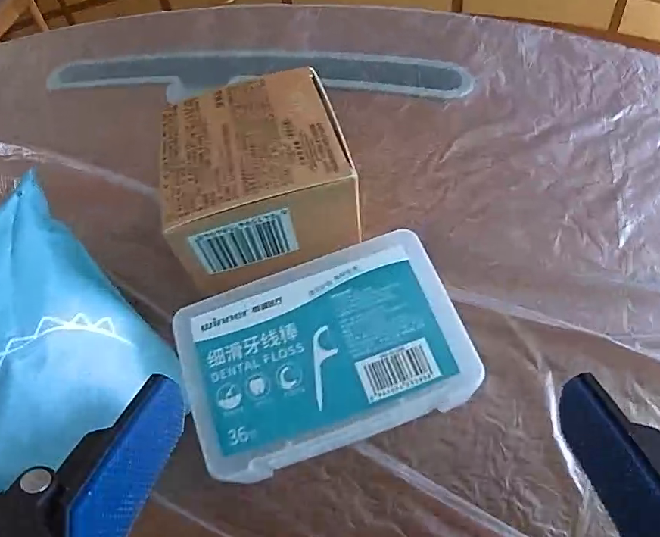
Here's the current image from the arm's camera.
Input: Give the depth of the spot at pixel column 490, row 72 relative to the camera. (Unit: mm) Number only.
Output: 207
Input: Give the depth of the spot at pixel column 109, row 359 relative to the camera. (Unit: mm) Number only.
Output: 122
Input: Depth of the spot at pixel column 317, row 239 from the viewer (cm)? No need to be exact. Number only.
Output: 14
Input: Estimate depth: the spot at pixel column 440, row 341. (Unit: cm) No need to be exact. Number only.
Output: 12
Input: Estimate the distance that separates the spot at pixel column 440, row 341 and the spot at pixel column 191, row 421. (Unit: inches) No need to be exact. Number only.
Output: 3
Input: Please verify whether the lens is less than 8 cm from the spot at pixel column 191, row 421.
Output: No.
